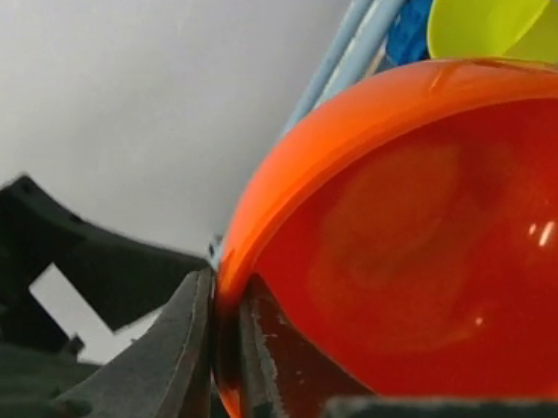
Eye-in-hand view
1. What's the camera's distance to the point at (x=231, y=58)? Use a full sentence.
From where the picture was taken, the point at (x=231, y=58) is about 73.6 cm away.
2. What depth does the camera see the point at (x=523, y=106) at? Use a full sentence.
Along the camera's viewing axis, the point at (x=523, y=106) is 15.9 cm out.
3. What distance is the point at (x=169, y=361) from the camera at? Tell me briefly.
The depth of the point at (x=169, y=361) is 9.1 cm.
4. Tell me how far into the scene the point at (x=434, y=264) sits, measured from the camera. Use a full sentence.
The estimated depth of the point at (x=434, y=264) from the camera is 19.0 cm.
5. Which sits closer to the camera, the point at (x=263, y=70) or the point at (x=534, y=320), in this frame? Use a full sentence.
For the point at (x=263, y=70) versus the point at (x=534, y=320), closer to the camera is the point at (x=534, y=320).
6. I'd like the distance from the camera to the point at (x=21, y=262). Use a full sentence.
The distance between the lens and the point at (x=21, y=262) is 33.2 cm.
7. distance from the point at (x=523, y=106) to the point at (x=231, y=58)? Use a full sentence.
The 3D distance between the point at (x=523, y=106) and the point at (x=231, y=58) comes to 60.6 cm.
